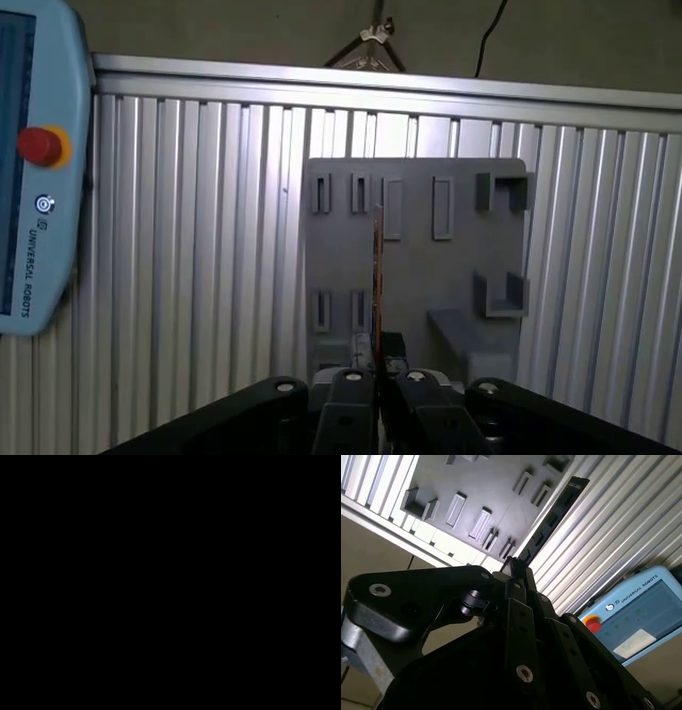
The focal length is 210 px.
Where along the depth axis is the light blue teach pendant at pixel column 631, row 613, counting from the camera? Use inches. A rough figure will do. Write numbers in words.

seventeen inches

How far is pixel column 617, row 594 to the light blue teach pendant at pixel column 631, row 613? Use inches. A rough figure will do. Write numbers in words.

three inches

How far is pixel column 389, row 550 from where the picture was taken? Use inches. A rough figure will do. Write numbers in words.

sixteen inches

